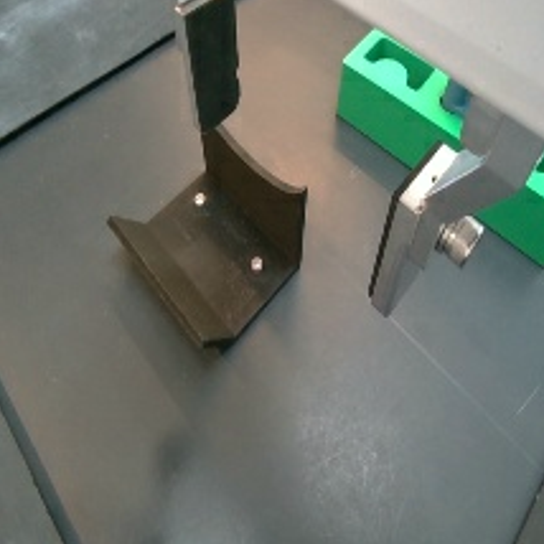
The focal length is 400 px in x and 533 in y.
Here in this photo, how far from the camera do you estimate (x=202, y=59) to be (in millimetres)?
148

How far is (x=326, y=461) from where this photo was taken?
0.275 metres

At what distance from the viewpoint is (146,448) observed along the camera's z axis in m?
0.279

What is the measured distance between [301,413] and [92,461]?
0.148 meters

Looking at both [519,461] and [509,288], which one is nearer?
[519,461]

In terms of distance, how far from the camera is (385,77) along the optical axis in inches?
14.83

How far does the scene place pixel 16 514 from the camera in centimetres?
24.1

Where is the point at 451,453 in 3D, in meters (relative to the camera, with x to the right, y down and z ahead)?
(0.126, 0.096, 0.278)

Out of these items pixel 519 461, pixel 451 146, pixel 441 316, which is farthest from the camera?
pixel 451 146

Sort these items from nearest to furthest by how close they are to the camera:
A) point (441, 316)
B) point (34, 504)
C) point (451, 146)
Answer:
1. point (34, 504)
2. point (441, 316)
3. point (451, 146)

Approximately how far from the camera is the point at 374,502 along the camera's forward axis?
0.867 ft

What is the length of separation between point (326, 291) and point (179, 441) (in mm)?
146

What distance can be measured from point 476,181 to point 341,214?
27.7 cm

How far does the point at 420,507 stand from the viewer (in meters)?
0.263

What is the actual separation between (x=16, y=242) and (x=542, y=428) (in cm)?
44.3

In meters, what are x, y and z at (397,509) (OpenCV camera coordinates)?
(0.083, 0.118, 0.262)

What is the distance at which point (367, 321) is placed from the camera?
0.322 metres

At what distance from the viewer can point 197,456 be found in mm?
277

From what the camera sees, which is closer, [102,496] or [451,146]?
[102,496]

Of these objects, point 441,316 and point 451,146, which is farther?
point 451,146

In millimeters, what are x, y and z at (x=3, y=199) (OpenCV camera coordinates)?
(-255, -52, 375)

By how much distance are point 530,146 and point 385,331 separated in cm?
24.5

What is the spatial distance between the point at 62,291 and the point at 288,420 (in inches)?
8.08
